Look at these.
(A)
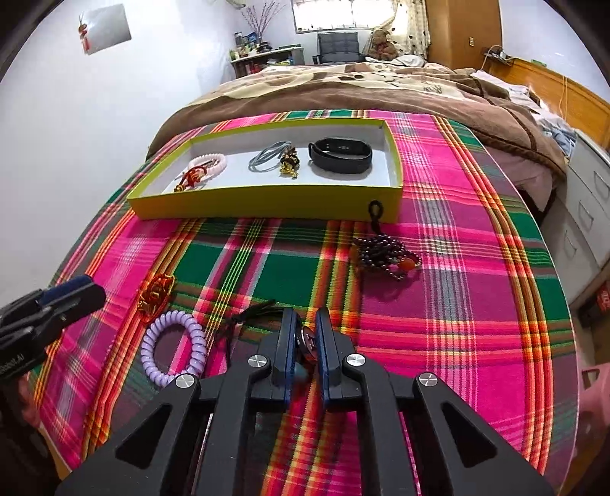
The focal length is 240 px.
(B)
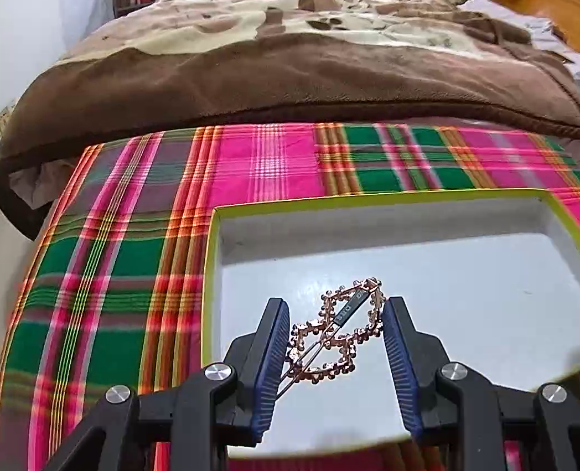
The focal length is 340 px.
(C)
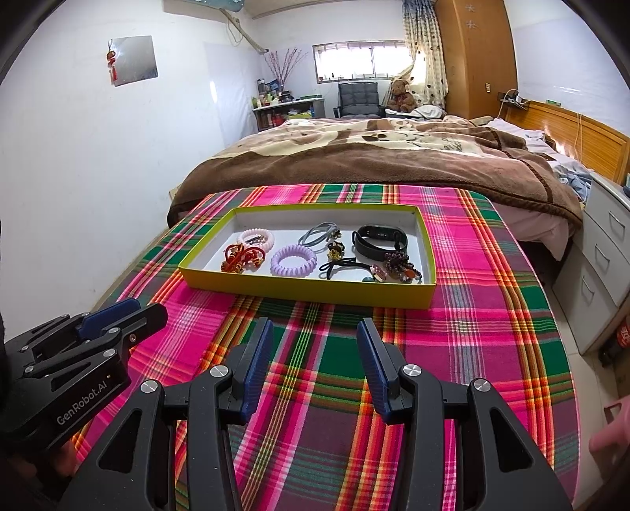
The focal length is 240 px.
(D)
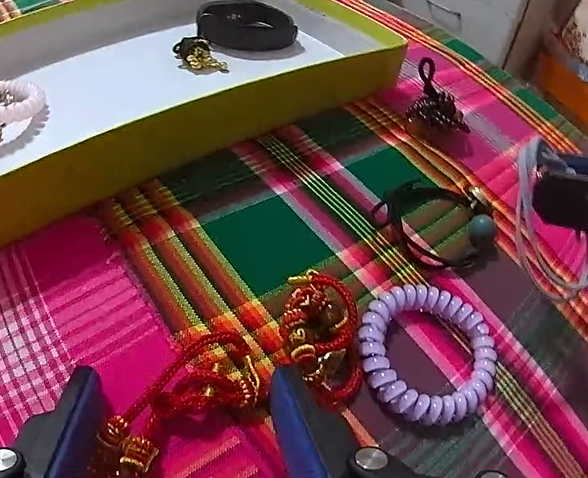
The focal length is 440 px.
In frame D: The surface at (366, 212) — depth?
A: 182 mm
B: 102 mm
A
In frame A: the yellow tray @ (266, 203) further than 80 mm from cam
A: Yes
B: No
A
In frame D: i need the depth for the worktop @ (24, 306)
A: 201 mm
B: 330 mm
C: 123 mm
C
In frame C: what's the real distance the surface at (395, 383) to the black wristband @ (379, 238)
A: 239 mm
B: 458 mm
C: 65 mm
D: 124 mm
A
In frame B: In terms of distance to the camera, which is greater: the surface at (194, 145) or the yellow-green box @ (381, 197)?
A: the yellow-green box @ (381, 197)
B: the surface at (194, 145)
B
